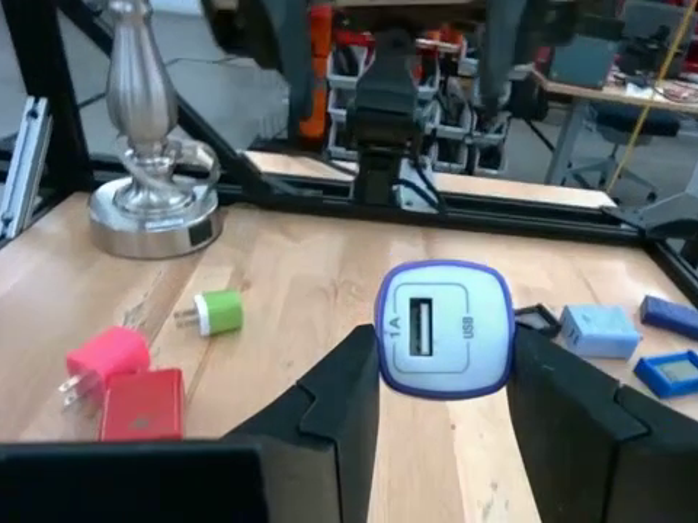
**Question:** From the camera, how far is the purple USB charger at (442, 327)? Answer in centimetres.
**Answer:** 10

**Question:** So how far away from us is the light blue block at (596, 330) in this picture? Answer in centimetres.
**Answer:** 38

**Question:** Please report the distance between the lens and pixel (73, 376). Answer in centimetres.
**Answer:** 32

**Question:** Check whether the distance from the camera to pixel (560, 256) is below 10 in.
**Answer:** No

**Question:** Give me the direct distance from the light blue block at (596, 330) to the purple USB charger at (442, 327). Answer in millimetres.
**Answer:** 350

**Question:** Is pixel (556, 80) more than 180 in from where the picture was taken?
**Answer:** No

